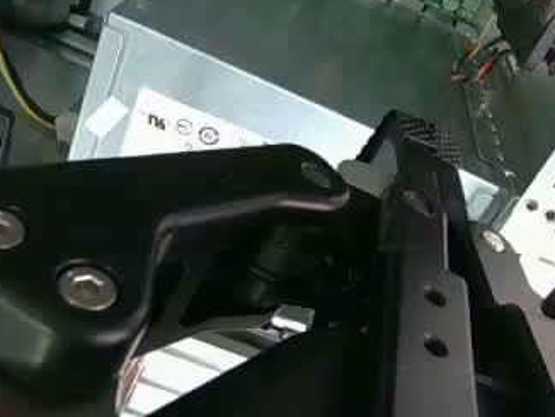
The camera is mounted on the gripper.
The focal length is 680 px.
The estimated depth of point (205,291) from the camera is 0.11 meters.
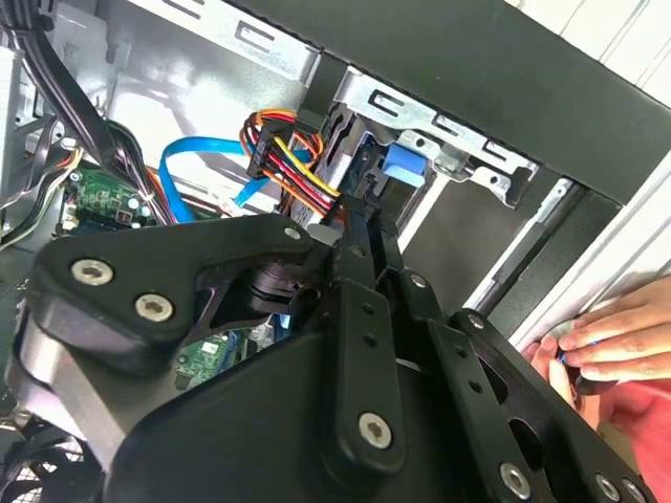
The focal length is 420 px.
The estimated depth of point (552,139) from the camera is 0.15 meters.
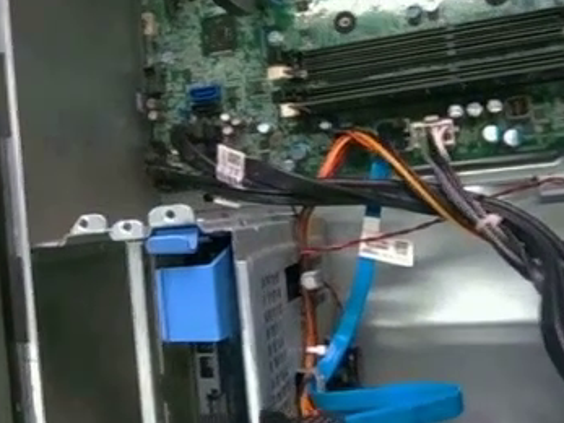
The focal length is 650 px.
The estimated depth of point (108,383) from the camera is 0.31 meters.
